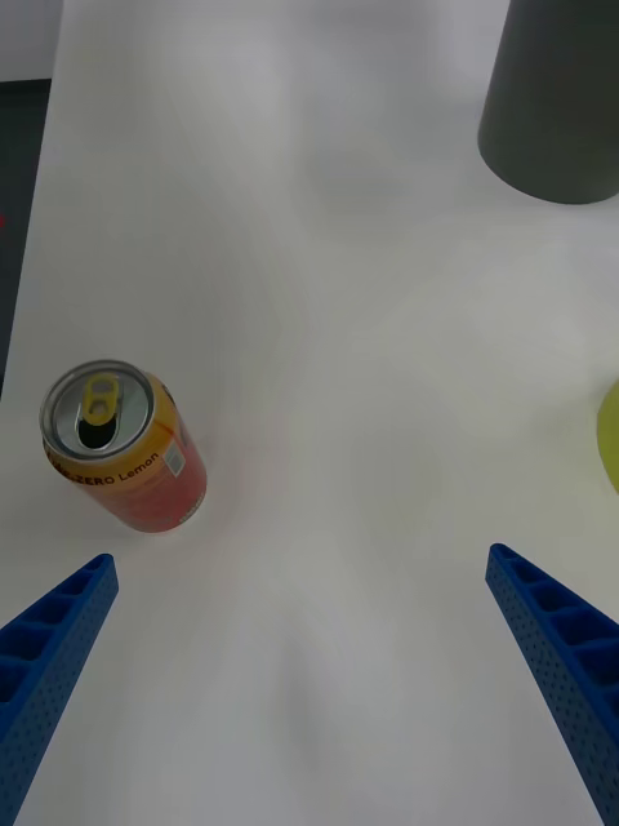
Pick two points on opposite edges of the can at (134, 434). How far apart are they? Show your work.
True size: about 6.3 cm
Opposite edges: (88, 494), (168, 391)
Size in the image = sqrt((168 - 88)^2 + (494 - 391)^2) = 130 px
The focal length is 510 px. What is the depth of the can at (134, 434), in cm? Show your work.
Distance = focal length * true size / size in the image = 510 * 6.3 / 130 = 24.7 cm
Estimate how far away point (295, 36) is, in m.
0.598
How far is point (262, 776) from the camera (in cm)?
27.3
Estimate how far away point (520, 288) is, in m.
0.434
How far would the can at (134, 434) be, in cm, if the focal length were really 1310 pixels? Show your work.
Distance = focal length * true size / size in the image = 1310 * 6.3 / 130 = 63.5 cm
